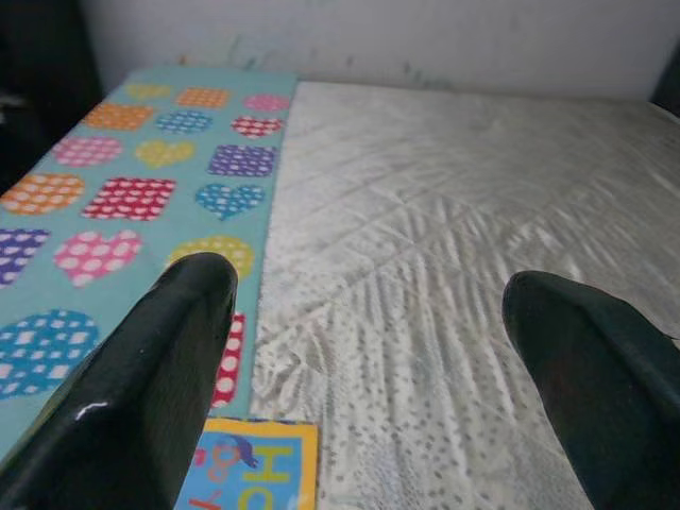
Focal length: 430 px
Operator: Need depth of the spot at pixel 43,392 from the camera. Answer in a sentence.
Robot: The spot at pixel 43,392 lies at roughly 477mm from the camera.
Operator: What is the distance between the camera and the spot at pixel 567,192? Answer in a sentence.
Robot: Looking through the camera, the spot at pixel 567,192 is about 942mm away.
Operator: Camera distance of the spot at pixel 558,326? Answer in a sentence.
Robot: The camera's distance to the spot at pixel 558,326 comes out to 83mm.
Operator: Report the point-to-point distance between the spot at pixel 43,392 and the spot at pixel 567,192. Answer in a sentence.
Robot: The segment joining the spot at pixel 43,392 and the spot at pixel 567,192 has a length of 987mm.
Operator: How far away does the spot at pixel 270,465 sit from the point where this was shot? Answer in a sentence.
Robot: The spot at pixel 270,465 has a depth from the camera of 432mm.
Operator: Pick the farther one: the spot at pixel 176,121 or the spot at pixel 455,303. Answer in a sentence.
Robot: Of the pair the spot at pixel 176,121 and the spot at pixel 455,303, the one farther out is the spot at pixel 176,121.
